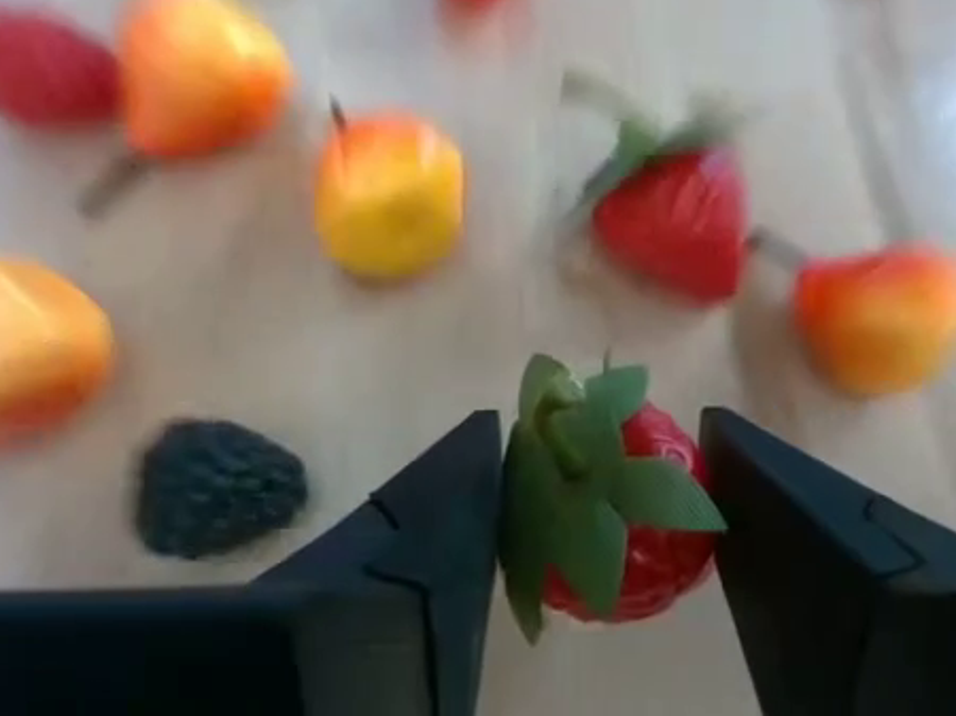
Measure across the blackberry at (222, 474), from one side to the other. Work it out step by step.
True span ≈ 2.1 cm
Opposite edges: (222, 421), (222, 553)
Span in the image = 553 − 421 = 132 px
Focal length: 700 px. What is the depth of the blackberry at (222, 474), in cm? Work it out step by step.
Depth = focal length × true span ÷ span in the image = 700 × 2.1 ÷ 132 = 11.1 cm
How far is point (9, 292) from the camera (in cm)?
11.0
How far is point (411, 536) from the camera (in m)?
0.07
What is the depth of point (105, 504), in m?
0.12
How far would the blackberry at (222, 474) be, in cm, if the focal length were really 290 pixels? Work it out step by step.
Depth = focal length × true span ÷ span in the image = 290 × 2.1 ÷ 132 = 4.6 cm
